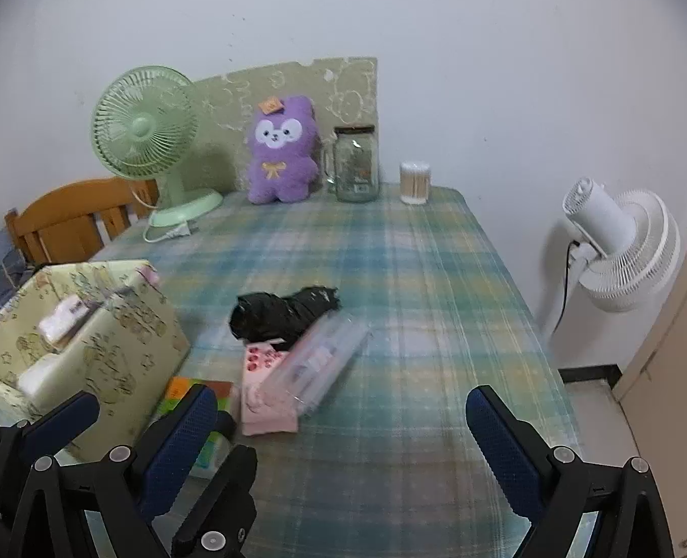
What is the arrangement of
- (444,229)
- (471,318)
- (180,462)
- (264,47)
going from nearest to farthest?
1. (180,462)
2. (471,318)
3. (444,229)
4. (264,47)

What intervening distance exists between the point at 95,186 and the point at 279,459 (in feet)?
2.978

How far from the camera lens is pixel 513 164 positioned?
0.584 metres

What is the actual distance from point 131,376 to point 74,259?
103.2 cm

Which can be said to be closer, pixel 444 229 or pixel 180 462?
pixel 180 462

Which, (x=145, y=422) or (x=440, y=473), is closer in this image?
(x=440, y=473)

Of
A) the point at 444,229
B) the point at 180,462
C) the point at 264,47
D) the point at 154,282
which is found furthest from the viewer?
the point at 264,47

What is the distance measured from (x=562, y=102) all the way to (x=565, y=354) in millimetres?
835

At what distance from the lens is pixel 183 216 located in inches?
21.91

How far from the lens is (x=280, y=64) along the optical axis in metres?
0.521

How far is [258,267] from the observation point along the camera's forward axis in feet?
1.259

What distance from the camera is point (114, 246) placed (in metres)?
0.500

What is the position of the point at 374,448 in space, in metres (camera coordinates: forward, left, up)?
(0.183, -0.021, -0.111)

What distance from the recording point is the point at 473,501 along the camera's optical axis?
14.3cm

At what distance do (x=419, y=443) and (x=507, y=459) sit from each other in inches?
4.90

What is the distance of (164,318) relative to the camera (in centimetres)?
22.7

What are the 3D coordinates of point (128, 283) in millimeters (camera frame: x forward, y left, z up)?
(189, 157, -1)

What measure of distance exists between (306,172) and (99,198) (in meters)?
0.645

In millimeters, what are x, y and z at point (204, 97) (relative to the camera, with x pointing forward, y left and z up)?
(564, 306, 411)

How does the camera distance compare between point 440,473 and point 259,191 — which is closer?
point 440,473

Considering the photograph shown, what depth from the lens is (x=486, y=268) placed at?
36.0cm

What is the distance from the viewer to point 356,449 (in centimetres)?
18.3

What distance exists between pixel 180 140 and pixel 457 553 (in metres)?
0.637
